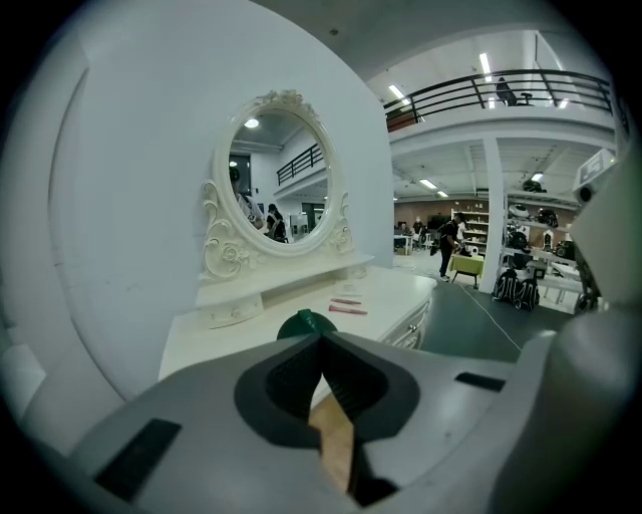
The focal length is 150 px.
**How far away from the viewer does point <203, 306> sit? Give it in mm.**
Approximately 334 mm.

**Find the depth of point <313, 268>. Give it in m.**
0.598 m or so.

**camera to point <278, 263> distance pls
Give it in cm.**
It's 57.7 cm away.

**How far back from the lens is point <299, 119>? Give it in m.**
Close to 0.539 m.

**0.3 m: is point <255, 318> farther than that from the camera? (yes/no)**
yes

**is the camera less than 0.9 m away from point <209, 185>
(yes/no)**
yes

